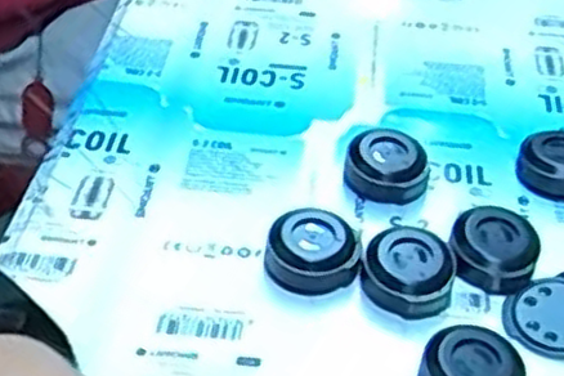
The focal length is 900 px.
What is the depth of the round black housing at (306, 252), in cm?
29.6
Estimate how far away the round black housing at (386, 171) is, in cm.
33.1
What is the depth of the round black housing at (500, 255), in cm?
30.2
